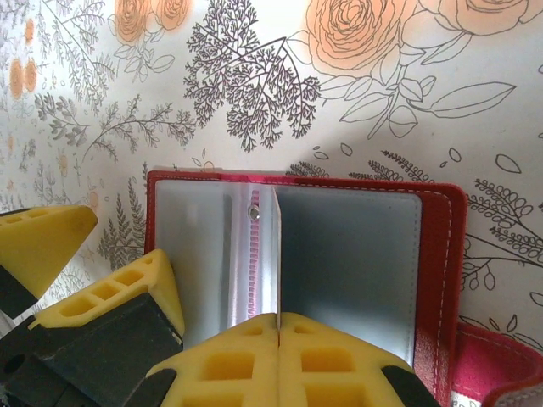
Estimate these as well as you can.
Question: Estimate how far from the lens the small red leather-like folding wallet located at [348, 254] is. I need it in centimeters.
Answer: approximately 10.7 centimeters

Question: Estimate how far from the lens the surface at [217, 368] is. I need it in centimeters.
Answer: approximately 7.1 centimeters

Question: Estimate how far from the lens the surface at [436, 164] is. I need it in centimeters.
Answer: approximately 9.9 centimeters

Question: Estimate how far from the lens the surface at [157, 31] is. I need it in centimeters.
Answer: approximately 18.0 centimeters

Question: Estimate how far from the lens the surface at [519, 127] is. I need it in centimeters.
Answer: approximately 8.6 centimeters

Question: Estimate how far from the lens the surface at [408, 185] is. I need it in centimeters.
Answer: approximately 10.0 centimeters

